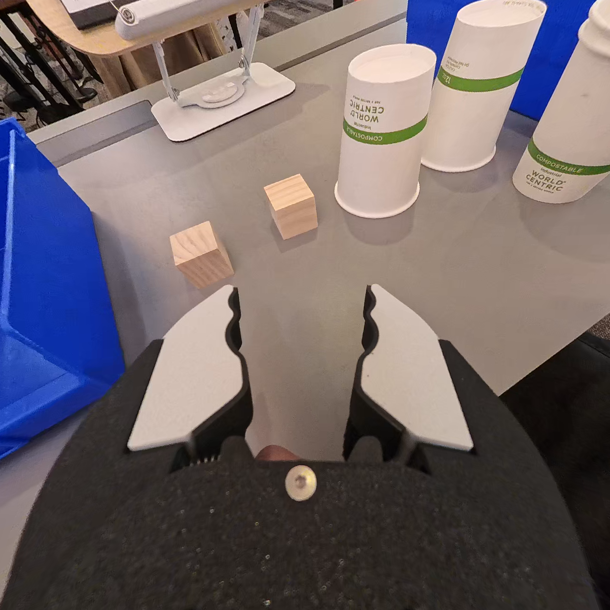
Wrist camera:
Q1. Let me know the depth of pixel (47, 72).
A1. Around 1675 mm

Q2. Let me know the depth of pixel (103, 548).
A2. Around 41 mm

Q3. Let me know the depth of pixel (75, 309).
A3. Around 187 mm

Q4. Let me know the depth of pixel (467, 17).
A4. Around 206 mm

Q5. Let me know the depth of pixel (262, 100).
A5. Around 411 mm

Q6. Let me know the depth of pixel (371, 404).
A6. Around 68 mm

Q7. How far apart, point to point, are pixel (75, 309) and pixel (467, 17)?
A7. Around 381 mm

